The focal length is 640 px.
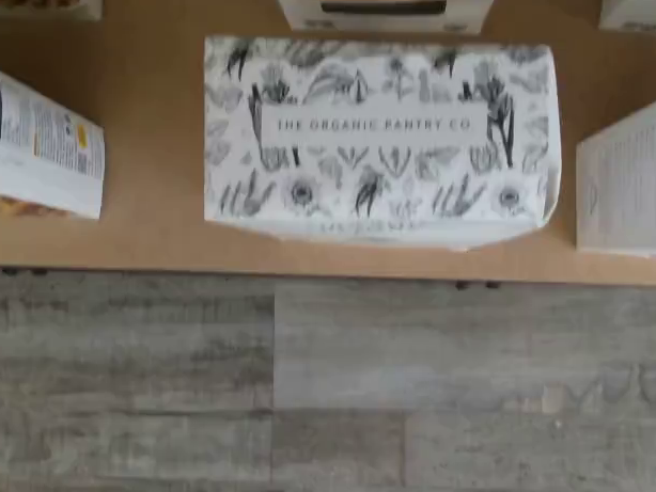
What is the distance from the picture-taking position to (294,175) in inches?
8.79

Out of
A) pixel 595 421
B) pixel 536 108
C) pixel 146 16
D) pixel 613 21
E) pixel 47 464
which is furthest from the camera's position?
pixel 47 464

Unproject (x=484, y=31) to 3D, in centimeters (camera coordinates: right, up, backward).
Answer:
(9.8, 13.4, -40.6)

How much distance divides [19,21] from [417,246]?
0.973 feet

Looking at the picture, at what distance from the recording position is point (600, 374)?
460 mm

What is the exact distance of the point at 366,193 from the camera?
0.22 m

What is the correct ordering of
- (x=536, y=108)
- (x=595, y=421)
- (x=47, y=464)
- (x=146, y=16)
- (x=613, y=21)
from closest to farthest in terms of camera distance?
(x=536, y=108), (x=613, y=21), (x=146, y=16), (x=595, y=421), (x=47, y=464)

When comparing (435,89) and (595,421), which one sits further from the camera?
(595,421)

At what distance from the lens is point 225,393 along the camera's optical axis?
48.0cm

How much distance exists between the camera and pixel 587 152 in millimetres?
377

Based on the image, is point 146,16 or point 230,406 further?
point 230,406

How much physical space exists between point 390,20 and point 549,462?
32.1 cm

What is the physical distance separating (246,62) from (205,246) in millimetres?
204

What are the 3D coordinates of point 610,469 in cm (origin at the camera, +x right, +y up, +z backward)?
(20.0, -15.8, -45.5)

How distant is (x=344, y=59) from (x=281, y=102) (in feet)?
0.09

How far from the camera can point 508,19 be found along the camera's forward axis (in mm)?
406

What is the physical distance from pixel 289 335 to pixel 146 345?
0.11 m

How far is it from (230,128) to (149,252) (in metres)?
0.21

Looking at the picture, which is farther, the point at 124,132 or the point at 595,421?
the point at 595,421

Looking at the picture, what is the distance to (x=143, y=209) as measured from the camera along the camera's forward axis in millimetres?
415

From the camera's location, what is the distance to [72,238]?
1.371 ft

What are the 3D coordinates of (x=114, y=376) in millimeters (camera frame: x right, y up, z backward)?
(-160, -98, -487)

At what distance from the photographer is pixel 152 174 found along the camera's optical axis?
1.363ft
